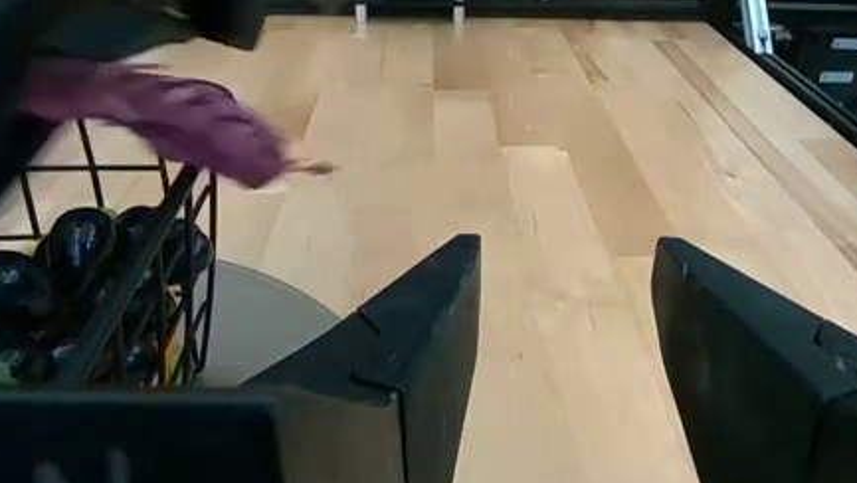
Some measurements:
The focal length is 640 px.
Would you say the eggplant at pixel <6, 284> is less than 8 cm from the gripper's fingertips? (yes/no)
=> no
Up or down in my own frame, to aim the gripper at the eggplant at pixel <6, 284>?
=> down
